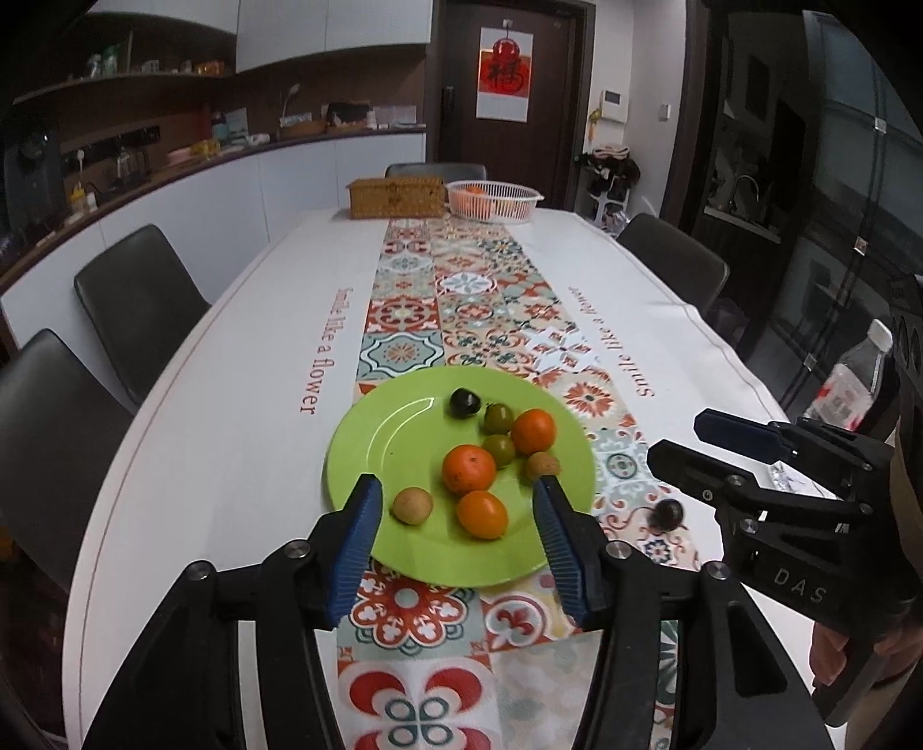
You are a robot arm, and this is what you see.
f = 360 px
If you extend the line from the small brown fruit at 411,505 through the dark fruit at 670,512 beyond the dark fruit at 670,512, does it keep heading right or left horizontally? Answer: Right
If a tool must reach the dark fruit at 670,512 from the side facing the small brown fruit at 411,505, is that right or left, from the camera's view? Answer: Left
